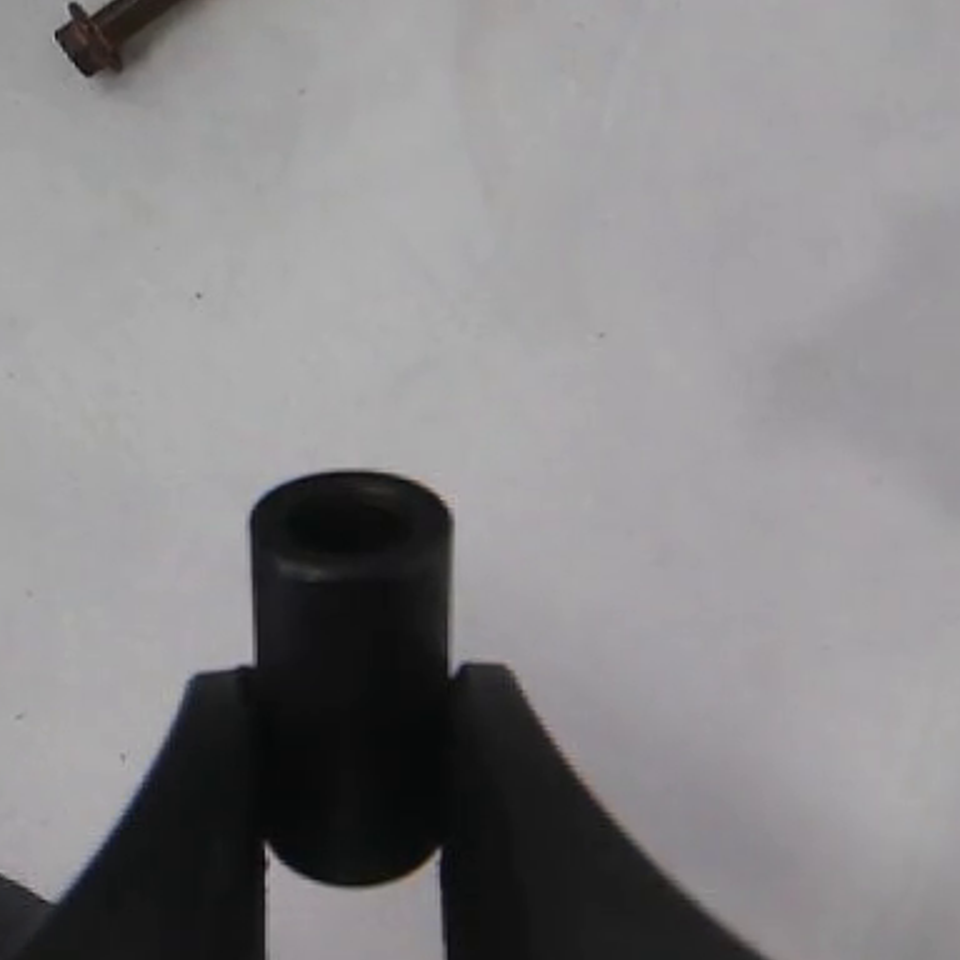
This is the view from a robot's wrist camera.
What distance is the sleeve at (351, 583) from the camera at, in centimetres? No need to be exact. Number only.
10
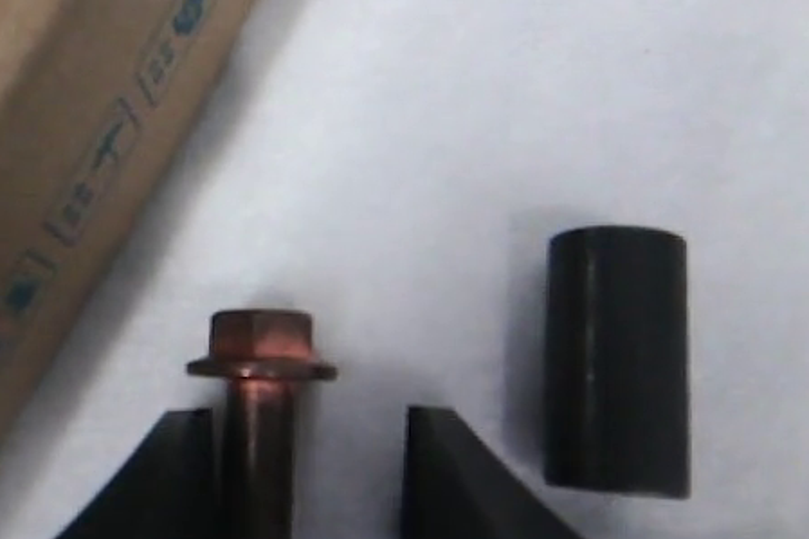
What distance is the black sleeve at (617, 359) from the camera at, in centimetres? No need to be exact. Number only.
12
